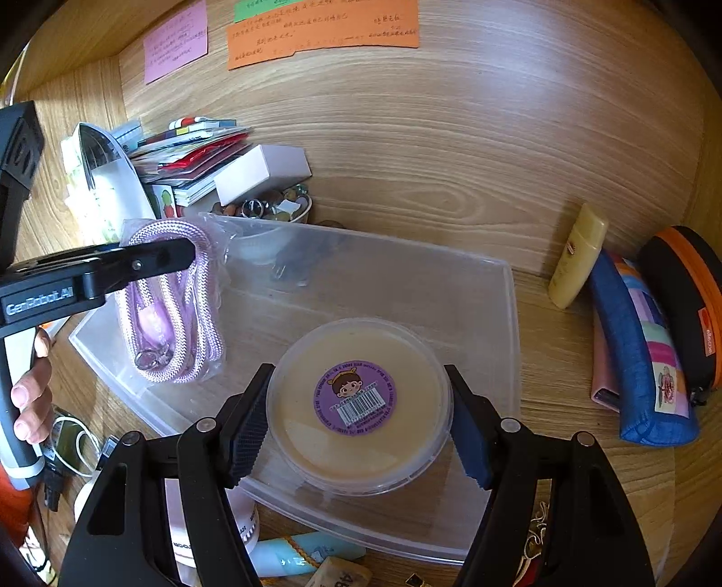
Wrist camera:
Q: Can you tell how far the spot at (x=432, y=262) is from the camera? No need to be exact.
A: Approximately 17 centimeters.
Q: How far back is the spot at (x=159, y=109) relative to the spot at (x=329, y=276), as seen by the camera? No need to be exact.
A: Approximately 5 centimeters.
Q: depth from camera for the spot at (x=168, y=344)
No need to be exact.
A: Approximately 17 centimeters.
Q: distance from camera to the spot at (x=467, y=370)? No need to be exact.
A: Approximately 19 centimeters.
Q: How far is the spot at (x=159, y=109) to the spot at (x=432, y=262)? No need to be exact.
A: Approximately 44 centimeters.
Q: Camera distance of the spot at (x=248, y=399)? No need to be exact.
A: Approximately 9 centimeters.
